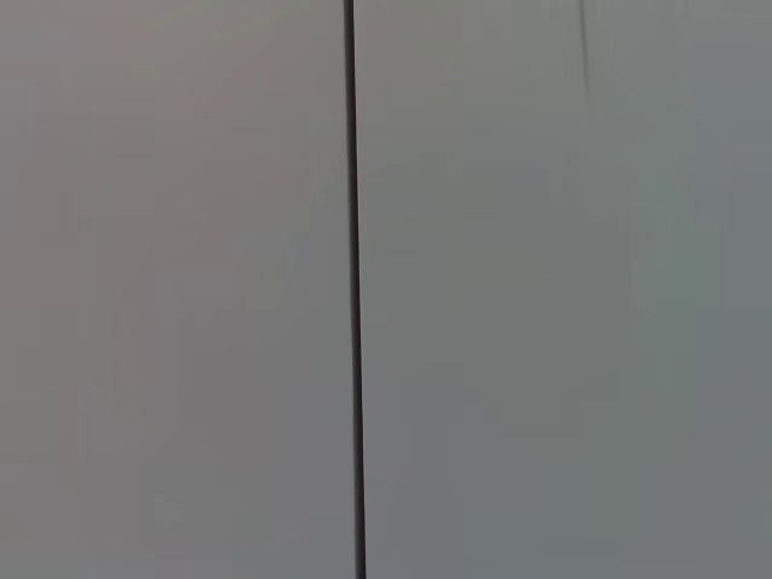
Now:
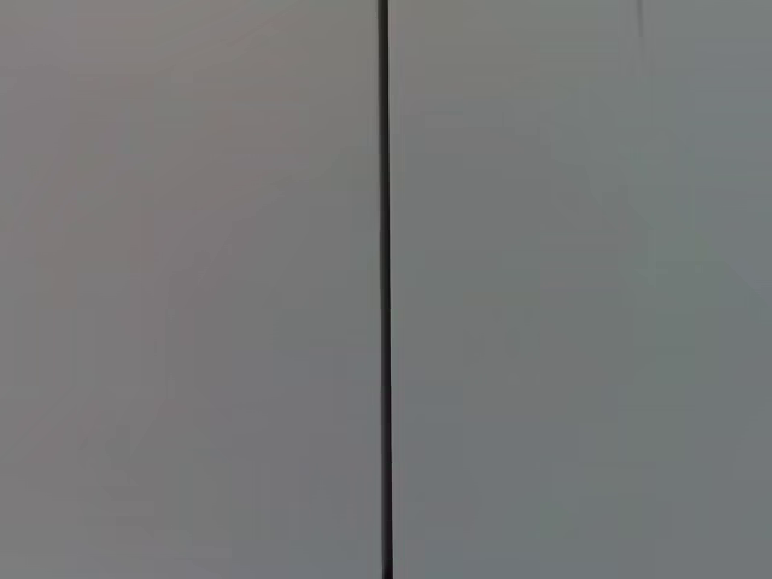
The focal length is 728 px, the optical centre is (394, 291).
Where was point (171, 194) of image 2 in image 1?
[151, 241]
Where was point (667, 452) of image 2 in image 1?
[622, 480]
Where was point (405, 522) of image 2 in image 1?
[377, 552]
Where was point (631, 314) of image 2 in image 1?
[585, 349]
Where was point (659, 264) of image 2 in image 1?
[609, 303]
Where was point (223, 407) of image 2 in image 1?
[201, 443]
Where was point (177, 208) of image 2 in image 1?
[157, 254]
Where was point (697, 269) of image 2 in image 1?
[645, 307]
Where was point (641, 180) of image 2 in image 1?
[590, 225]
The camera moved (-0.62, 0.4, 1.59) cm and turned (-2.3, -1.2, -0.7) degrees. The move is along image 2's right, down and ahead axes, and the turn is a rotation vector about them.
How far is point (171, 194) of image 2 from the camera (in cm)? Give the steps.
In image 1: (151, 241)
Lens distortion: small
Without the rotation = (151, 241) rotated by (2.3, 1.2, 0.7) degrees = (168, 209)
Parallax in y = 209 - 194 = 15 px
Pixels from centre = 209 - 291 = -82 px
Depth = (focal length * move down - pixels from centre * move ahead) / parallax = (728 * 0.4 - (-82) * 1.59) / 15 = (291.2 - (-130.38)) / 15 = 421.58 / 15 = 28.1 cm
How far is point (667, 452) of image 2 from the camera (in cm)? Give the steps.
In image 1: (622, 480)
Lens distortion: small
Without the rotation = (622, 480) rotated by (2.3, 1.2, 0.7) degrees = (634, 453)
Parallax in x = 634 - 667 = -33 px
Pixels from centre = 634 - 394 = 240 px
Depth = (focal length * move right - pixels from centre * move ahead) / parallax = (728 * (-0.62) - 240 * 1.59) / (-33) = (-451.36 - 381.6) / (-33) = -832.96 / (-33) = 25.2 cm
